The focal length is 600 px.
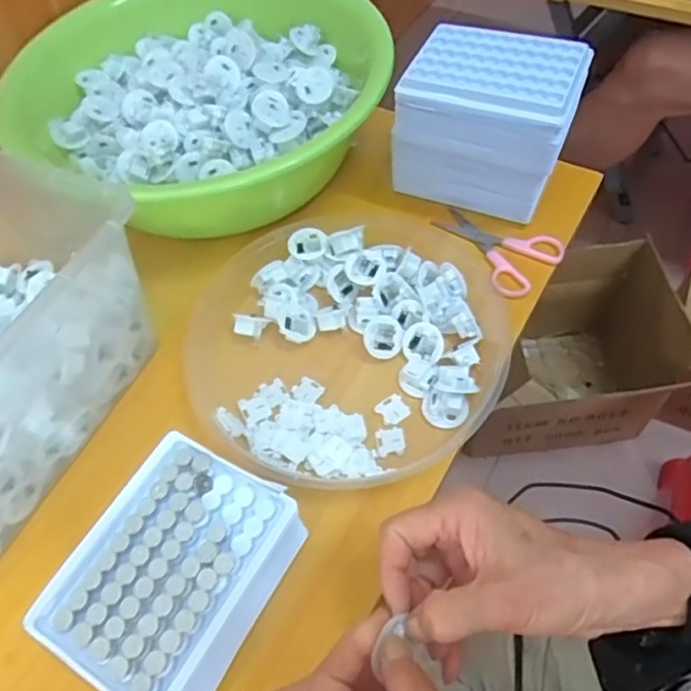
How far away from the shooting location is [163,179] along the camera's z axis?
0.501m

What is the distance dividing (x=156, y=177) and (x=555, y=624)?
0.434m

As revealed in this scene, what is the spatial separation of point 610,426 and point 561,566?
68.5 centimetres

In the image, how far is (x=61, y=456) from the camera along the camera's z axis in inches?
16.60

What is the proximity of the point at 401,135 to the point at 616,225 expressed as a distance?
0.828m

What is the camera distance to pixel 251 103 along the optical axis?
1.741 feet

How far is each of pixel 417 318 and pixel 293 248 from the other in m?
0.118

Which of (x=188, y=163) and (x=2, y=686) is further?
(x=188, y=163)

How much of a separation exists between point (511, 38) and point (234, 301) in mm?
299

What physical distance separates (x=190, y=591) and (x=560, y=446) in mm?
726

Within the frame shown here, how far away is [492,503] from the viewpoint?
289 mm

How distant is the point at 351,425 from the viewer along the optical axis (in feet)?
1.406

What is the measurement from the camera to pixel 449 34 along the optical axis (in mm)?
472

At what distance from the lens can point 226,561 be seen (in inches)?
13.02

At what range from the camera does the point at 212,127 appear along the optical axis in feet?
1.690

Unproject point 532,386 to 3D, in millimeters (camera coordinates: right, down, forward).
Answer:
(307, 68, 983)

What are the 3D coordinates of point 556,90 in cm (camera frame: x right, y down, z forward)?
(15.1, -18.2, 42.7)

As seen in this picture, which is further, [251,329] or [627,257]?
[627,257]

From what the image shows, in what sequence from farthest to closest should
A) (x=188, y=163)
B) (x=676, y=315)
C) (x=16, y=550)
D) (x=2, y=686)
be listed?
1. (x=676, y=315)
2. (x=188, y=163)
3. (x=16, y=550)
4. (x=2, y=686)

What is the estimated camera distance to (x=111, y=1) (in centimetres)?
51.0

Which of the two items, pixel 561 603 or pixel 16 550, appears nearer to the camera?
pixel 561 603

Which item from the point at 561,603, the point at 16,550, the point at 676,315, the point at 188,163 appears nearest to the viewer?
the point at 561,603

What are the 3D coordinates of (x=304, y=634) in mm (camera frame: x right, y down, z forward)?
(-26, 180, 373)
